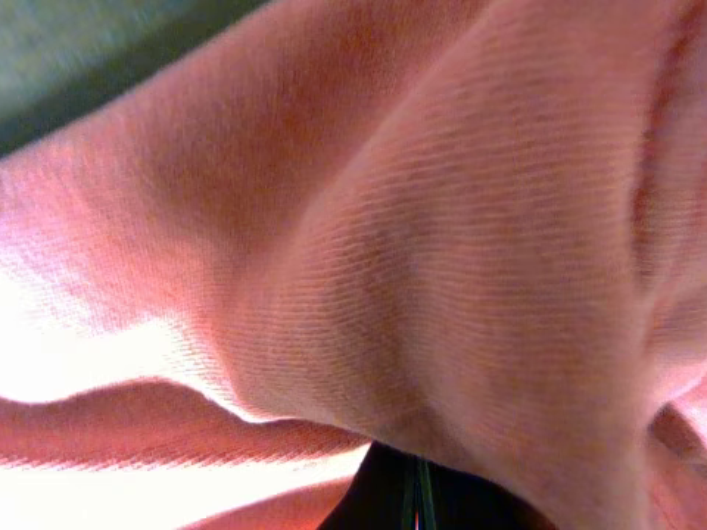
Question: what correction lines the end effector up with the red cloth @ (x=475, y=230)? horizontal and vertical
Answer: Right 0.8 cm, then up 4.8 cm

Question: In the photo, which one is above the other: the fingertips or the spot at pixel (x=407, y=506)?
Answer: The fingertips

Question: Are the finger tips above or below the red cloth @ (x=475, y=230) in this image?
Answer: Below

